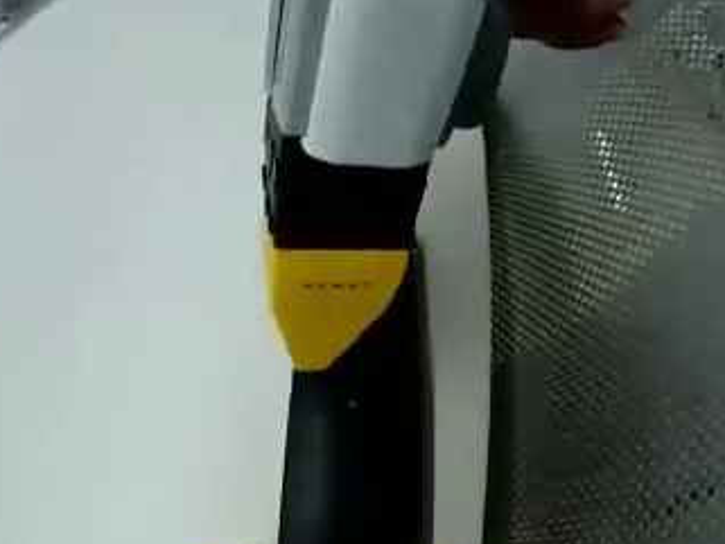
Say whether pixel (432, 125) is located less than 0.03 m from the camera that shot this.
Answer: no
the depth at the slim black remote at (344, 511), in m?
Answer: around 0.104 m
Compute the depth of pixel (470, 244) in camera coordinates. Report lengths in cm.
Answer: around 17.5 cm
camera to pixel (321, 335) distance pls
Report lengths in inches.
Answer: around 3.7 in
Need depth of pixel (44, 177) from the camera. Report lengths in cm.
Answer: around 20.0 cm
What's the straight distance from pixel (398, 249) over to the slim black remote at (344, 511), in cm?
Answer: around 6.5 cm
